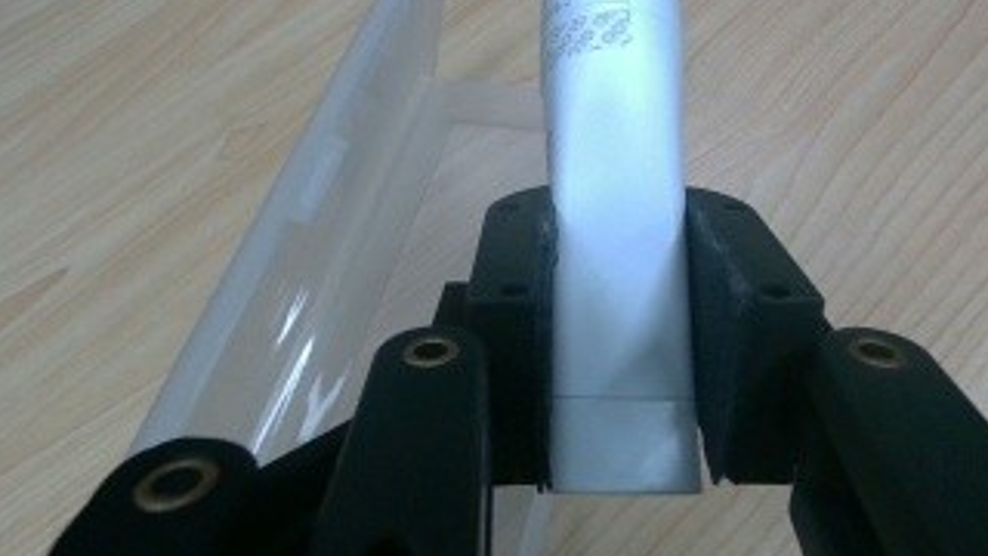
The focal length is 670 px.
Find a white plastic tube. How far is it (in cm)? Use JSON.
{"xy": [619, 1], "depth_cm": 10.6}
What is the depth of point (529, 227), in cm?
9.4
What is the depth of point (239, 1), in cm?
29.8
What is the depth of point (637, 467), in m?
0.086
